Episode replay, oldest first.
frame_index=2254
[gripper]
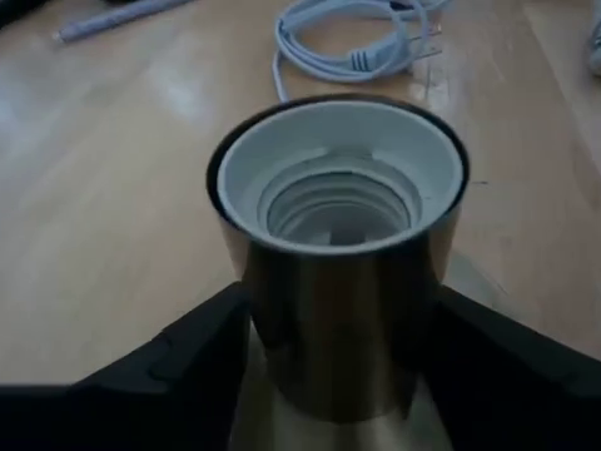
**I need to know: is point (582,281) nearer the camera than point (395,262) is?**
No

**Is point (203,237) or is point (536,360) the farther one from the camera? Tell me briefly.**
point (203,237)

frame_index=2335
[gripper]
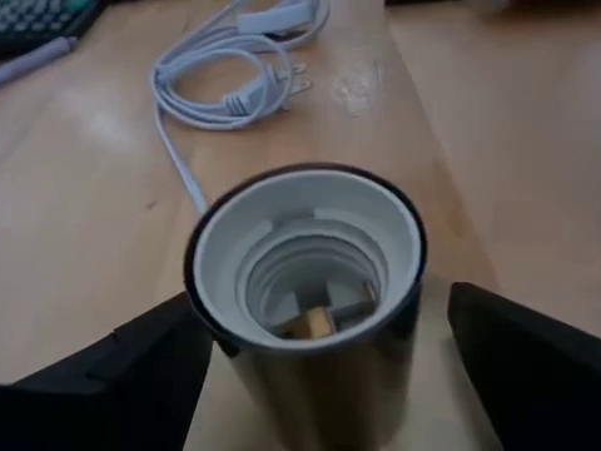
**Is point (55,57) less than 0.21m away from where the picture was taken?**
No

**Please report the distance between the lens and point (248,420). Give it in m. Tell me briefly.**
Point (248,420) sits about 0.122m away.

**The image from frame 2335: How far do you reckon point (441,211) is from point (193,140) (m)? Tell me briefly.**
Around 0.143m.

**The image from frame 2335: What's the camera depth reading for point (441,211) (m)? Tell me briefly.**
0.169m, roughly.

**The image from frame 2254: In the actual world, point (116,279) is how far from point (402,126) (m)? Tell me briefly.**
Straight line: 0.122m.

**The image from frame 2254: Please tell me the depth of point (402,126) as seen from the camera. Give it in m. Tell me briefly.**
Close to 0.076m.

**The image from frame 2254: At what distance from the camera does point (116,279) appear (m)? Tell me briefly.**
The camera is 0.151m from point (116,279).

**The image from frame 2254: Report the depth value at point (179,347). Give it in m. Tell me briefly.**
The camera is 0.068m from point (179,347).

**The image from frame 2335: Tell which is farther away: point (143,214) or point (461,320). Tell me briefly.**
Point (143,214) is the farther one.

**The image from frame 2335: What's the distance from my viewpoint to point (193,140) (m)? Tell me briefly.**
The depth is 0.233m.

